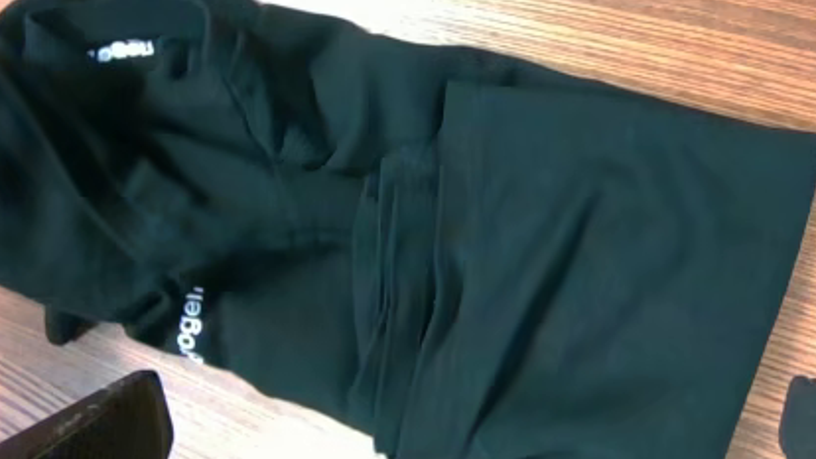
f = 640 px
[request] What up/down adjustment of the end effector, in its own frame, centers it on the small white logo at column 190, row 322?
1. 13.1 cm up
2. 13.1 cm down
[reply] 2. 13.1 cm down
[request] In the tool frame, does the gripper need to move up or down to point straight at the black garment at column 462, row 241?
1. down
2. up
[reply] 1. down
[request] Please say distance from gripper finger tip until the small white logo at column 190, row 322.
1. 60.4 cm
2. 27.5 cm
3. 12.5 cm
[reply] 2. 27.5 cm
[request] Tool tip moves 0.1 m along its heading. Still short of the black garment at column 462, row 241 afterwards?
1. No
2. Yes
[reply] 2. Yes
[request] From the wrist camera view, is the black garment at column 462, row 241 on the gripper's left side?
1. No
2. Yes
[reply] 2. Yes
